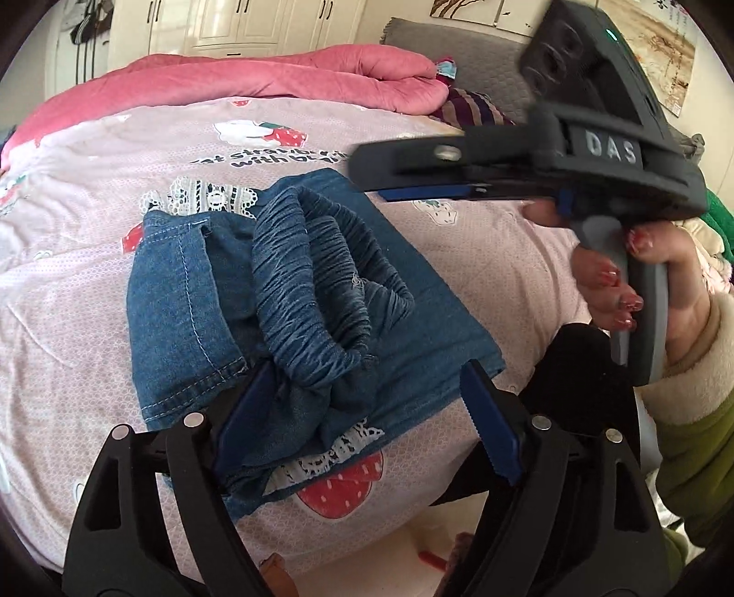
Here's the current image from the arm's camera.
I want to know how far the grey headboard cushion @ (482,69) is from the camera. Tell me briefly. From the viewpoint of this photo, the grey headboard cushion @ (482,69) is 107.5 cm away.
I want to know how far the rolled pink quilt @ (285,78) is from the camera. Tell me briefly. From the viewpoint of this photo, the rolled pink quilt @ (285,78) is 55.4 cm away.
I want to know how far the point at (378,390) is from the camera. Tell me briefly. From the viewpoint of this photo, the point at (378,390) is 14.2 cm away.
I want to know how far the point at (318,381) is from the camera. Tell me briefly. From the viewpoint of this photo, the point at (318,381) is 10.0 cm away.
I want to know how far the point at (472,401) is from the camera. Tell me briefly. From the viewpoint of this photo, the point at (472,401) is 9.5 cm away.
